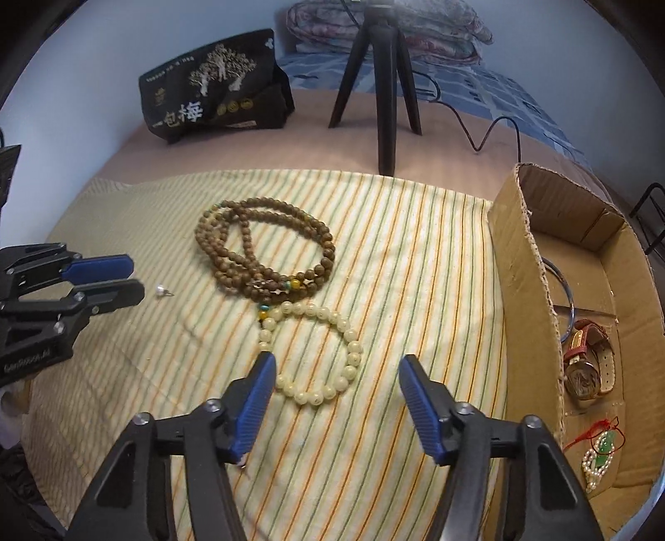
> What is the depth value of the surface at (x=442, y=351)? Tell me briefly.
It's about 13.9 cm away.
> So how far away from us is the open cardboard box at (x=528, y=316) in this picture? Tell me briefly.
10.5 cm from the camera.
> Pick the farther one: the surface at (x=306, y=184) or the surface at (x=249, y=344). Tell me briefly.
It's the surface at (x=306, y=184).
> Which of the surface at (x=186, y=338) and the surface at (x=205, y=140) is at the front, depth-wise? Tell me briefly.
the surface at (x=186, y=338)
> Find the depth of the surface at (x=331, y=75). Tell me briefly.
Its depth is about 43.6 cm.
> Estimate the camera's range to the surface at (x=372, y=377). Tell me briefly.
Close to 13.5 cm.
